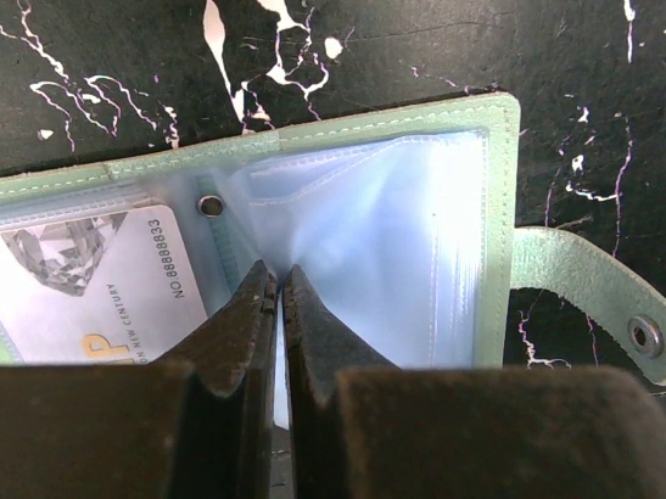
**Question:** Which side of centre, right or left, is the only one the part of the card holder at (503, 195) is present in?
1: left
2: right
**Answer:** 2

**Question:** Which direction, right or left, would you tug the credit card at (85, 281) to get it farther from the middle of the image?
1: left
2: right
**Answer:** 1

